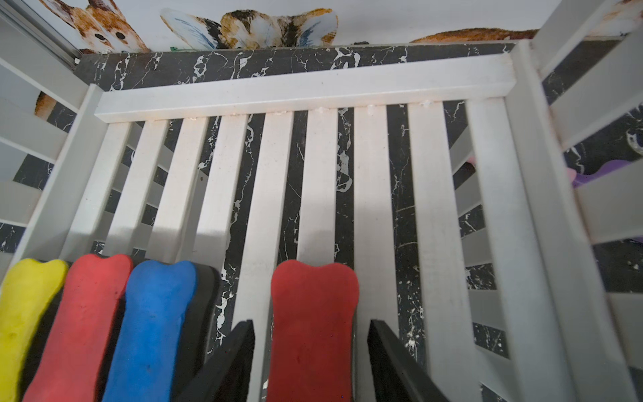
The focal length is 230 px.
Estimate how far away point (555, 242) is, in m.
0.097
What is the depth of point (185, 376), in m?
0.094
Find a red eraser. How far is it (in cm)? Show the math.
Location: (314, 288)
Edge pixels: (272, 330), (351, 333)
Size in the image = √((351 - 272)² + (333 - 330)²) = 79 px
Physical size ≈ 3.2 cm
Depth = focal length × physical size / size in the image = 230 × 3.2 / 79 = 9.3 cm
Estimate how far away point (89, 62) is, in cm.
44.2
